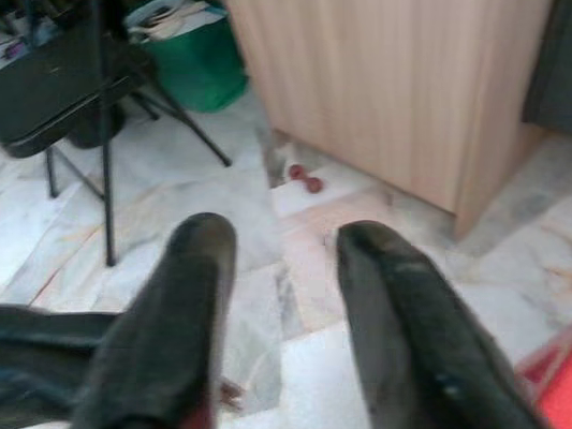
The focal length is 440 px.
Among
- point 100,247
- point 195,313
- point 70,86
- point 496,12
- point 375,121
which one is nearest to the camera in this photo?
point 195,313

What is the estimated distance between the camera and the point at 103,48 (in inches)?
35.31

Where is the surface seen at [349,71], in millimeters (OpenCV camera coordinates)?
(115, -264, 804)

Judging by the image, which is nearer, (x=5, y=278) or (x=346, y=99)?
(x=346, y=99)

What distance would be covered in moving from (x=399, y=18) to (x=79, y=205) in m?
1.094

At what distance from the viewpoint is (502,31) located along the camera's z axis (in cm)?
60.5

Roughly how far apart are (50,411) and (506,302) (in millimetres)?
900

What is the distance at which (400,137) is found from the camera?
840mm

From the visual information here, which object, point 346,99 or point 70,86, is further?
point 70,86

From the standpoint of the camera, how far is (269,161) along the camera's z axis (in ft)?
4.033

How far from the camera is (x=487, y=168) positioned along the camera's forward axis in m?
0.837

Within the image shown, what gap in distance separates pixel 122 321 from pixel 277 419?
82.6cm

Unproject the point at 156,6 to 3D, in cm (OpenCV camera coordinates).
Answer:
(-45.5, -72.4, 149.6)

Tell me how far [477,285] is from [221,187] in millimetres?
696

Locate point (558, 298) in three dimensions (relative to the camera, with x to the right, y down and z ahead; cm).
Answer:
(52.5, 16.3, 83.9)

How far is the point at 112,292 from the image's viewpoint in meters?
1.078

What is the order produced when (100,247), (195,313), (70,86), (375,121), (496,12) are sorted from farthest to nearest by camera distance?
(100,247) > (70,86) > (375,121) > (496,12) > (195,313)

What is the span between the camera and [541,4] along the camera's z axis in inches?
25.68

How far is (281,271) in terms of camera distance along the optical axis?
1002 mm

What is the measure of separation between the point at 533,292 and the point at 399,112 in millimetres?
445

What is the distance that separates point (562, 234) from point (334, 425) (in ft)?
2.008

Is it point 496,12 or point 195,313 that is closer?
point 195,313

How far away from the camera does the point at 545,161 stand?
1.023 metres
